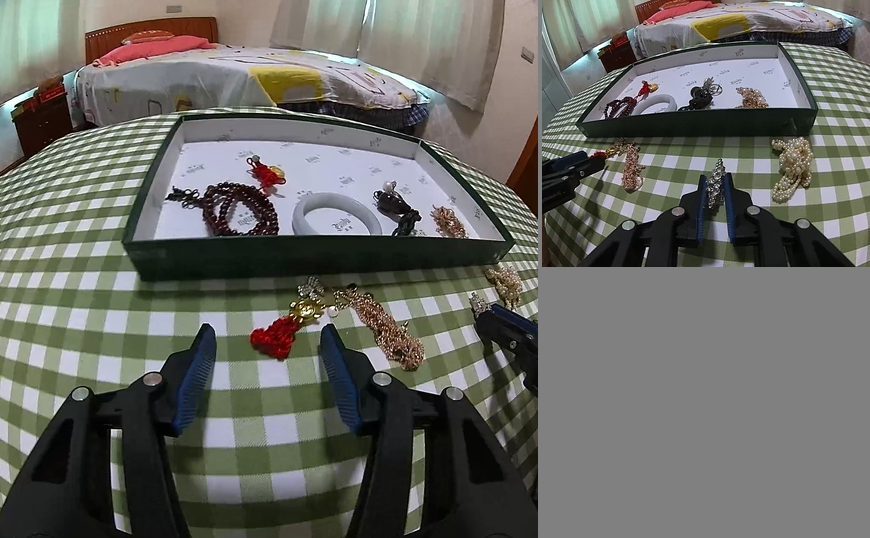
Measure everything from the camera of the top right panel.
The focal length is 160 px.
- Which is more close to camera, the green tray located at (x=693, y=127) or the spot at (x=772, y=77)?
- The green tray located at (x=693, y=127).
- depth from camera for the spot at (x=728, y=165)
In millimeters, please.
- Approximately 140 millimeters.
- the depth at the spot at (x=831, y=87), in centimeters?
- Approximately 18.7 centimeters.
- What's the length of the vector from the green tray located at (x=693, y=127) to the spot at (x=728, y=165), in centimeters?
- Approximately 5.1 centimeters.
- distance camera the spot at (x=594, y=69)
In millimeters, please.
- Approximately 1928 millimeters.
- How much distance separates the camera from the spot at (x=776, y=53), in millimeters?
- Approximately 267 millimeters.
